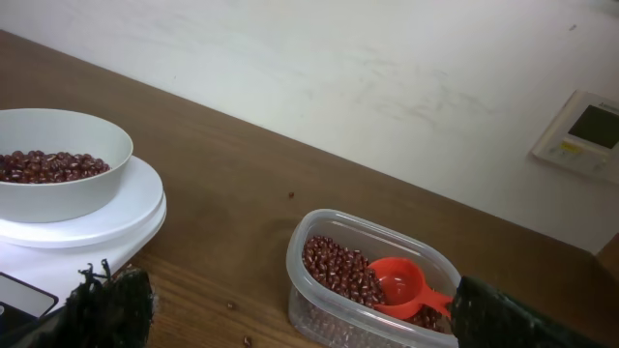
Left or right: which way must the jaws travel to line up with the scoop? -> My answer: right.
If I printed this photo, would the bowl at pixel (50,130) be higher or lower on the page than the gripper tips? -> The bowl at pixel (50,130) is higher in the photo.
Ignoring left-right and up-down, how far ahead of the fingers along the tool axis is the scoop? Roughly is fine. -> Something like 0.14 metres.
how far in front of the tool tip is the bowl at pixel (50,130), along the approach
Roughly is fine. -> I'd say 0.21 metres.
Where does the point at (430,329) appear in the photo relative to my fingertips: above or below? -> The point at (430,329) appears below the fingertips in the photo.
